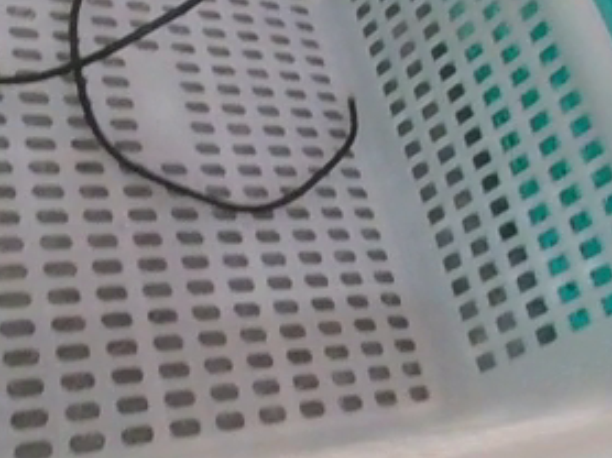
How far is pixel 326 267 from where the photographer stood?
32.9 centimetres

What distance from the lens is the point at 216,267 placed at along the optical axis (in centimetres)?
30.5

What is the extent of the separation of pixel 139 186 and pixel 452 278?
0.416 feet

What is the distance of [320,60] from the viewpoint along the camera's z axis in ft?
1.250

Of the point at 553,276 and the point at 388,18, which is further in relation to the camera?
the point at 388,18

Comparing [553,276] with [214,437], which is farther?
[553,276]

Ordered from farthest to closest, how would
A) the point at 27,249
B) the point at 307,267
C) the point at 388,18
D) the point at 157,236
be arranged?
the point at 388,18 > the point at 307,267 > the point at 157,236 > the point at 27,249

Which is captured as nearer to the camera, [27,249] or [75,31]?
[27,249]

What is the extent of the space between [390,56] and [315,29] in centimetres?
3.9

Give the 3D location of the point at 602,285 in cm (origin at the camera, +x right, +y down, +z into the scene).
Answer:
(10.2, 1.9, 29.8)

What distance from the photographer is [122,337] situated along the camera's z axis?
10.87 inches

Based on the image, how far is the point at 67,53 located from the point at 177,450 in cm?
15.0

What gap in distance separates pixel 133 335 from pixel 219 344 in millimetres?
31

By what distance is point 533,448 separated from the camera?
210mm

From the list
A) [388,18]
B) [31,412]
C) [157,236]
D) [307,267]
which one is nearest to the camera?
[31,412]

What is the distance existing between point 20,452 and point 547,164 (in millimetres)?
203

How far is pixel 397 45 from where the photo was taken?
0.371 metres

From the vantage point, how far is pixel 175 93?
334 mm

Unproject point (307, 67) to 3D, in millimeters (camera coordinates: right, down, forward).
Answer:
(1, -70, 375)

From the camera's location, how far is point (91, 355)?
269mm

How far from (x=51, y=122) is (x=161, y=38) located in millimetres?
65

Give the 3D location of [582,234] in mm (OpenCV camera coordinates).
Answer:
(98, 2, 305)

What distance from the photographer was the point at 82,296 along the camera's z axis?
27.6 centimetres
